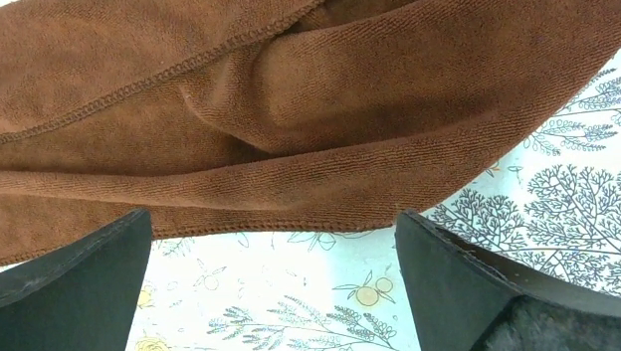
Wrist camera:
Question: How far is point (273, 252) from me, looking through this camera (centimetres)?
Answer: 24.1 centimetres

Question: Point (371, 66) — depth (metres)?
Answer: 0.204 metres

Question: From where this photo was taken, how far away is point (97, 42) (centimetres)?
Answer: 23.2 centimetres

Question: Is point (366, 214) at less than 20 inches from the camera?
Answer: yes

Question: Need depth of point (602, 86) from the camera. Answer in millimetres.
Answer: 205 millimetres

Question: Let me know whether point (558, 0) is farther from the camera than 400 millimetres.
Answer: no

